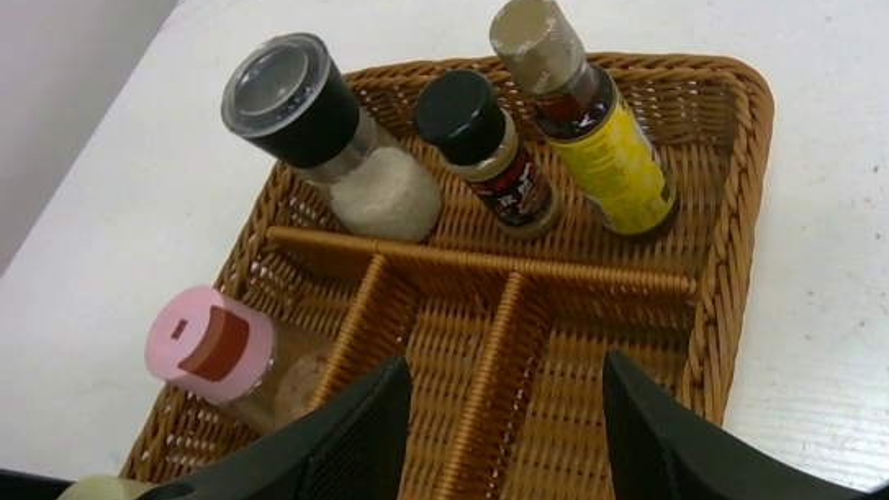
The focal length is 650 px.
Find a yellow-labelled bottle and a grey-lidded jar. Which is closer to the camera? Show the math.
Yellow-labelled bottle: at (582, 117), depth ≈ 26.1 cm
Grey-lidded jar: at (311, 117), depth ≈ 30.4 cm
Comparison: 26.1 < 30.4
Closer: yellow-labelled bottle
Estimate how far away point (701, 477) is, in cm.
7.8
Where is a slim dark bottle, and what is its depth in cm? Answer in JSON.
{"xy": [483, 148], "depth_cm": 30.2}
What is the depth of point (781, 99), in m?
0.37
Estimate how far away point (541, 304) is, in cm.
32.7
